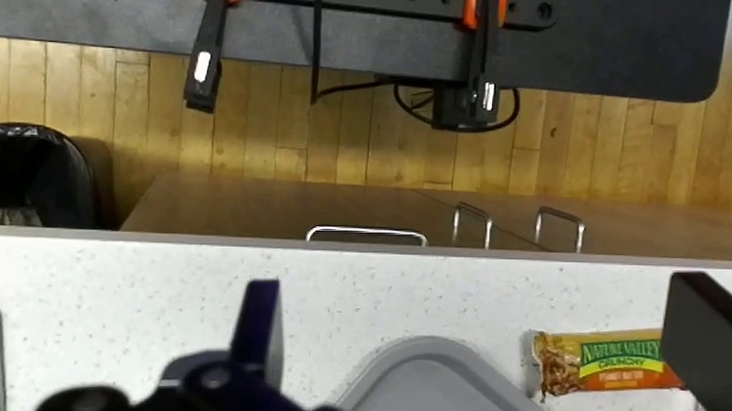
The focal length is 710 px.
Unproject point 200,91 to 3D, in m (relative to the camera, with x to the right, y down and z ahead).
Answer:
(-0.110, -0.076, 0.474)

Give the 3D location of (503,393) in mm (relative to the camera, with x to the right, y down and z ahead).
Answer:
(98, 135, 512)

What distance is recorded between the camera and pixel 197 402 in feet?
0.357

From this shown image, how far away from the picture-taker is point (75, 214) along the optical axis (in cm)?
78.0

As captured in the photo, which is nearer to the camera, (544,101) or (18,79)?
(18,79)

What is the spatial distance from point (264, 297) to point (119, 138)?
3.870 feet

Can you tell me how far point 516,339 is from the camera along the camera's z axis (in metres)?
0.524

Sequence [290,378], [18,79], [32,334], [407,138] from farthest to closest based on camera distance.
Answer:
[407,138], [18,79], [290,378], [32,334]

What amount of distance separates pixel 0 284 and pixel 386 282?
250 millimetres

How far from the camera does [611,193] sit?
1475 millimetres

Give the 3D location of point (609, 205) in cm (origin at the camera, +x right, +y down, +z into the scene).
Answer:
(44.0, 0.2, 131.6)

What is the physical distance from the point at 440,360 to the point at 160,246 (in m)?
0.209

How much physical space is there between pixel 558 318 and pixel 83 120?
965 millimetres

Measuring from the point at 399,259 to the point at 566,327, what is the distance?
0.143 metres

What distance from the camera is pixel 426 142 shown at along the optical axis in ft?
4.489

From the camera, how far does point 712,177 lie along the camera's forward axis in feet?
4.973

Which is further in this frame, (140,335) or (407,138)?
(407,138)

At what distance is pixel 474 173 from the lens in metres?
1.402

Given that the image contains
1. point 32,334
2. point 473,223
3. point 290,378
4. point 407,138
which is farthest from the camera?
point 407,138

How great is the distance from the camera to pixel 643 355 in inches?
21.31

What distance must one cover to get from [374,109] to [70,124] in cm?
53.9

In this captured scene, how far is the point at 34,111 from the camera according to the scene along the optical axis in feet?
3.961

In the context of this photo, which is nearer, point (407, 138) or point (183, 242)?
point (183, 242)
